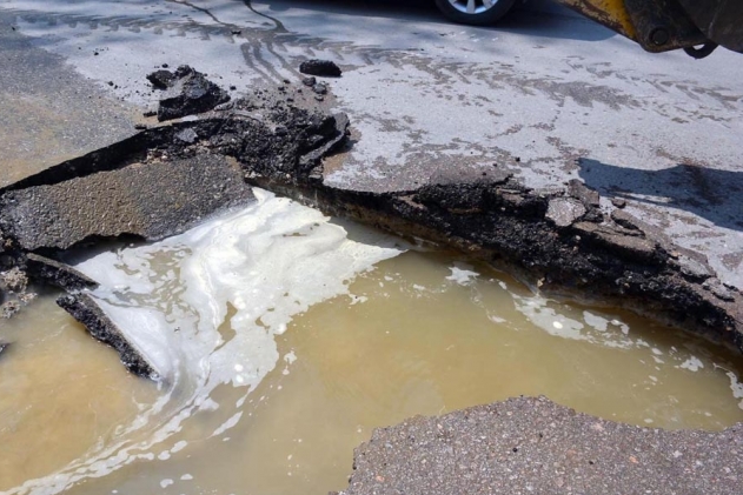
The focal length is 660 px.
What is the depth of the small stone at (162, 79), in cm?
499.2
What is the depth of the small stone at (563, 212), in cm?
355.9
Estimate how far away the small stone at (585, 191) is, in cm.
374.9
